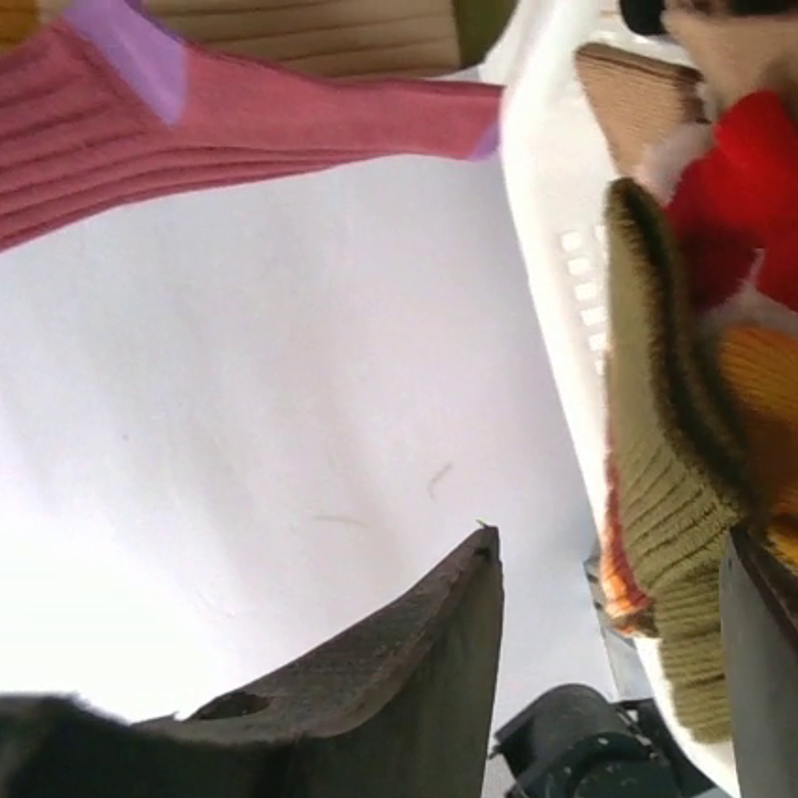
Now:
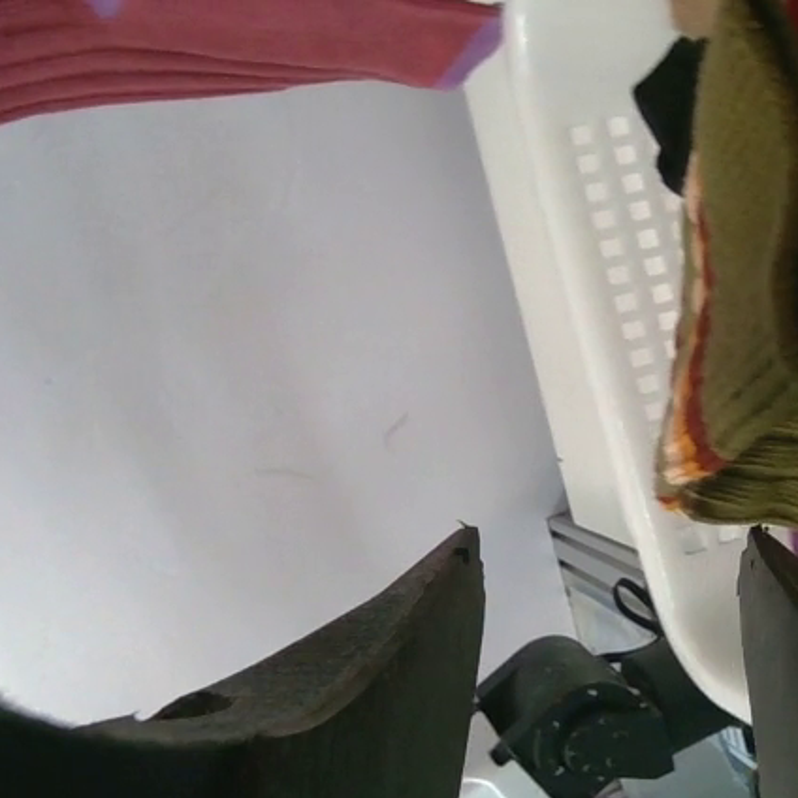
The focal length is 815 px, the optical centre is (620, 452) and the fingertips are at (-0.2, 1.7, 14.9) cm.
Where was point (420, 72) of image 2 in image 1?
[451, 146]
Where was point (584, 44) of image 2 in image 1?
[566, 162]
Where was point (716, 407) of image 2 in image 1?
[641, 553]
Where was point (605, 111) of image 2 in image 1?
[591, 220]
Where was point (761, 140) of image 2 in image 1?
[630, 316]
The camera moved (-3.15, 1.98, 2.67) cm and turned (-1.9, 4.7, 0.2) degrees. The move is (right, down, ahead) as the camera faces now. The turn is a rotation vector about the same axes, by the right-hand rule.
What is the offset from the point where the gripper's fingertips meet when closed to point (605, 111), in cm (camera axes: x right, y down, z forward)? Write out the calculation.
Same point in image 1: (591, 220)
Lens distortion: small
Without the rotation = (591, 220) rotated by (1.9, -4.7, -0.2) degrees = (522, 189)
Shift in x = 522 - 605 = -83 px
Pixels from centre = 522 - 620 = -98 px
Depth = (focal length * move right - pixels from centre * move ahead) / shift = (815 * (-3.15) - (-98) * 2.67) / (-83) = (-2567.25 - (-261.66)) / (-83) = -2305.59 / (-83) = 27.8 cm
Right of the camera = (x - centre x) * depth / focal length = (605 - 620) * 27.8 / 815 = -0.5 cm
Down from the camera = (y - centre y) * depth / focal length = (111 - 452) * 27.8 / 815 = -11.6 cm
From the fingertips = (right, down, depth) - fingertips = (-0.5, -11.6, 27.8) - (-0.2, 1.7, 14.9) = (-0.3, -13.3, 12.9) cm
If I closed now, would that point be between the fingertips? no
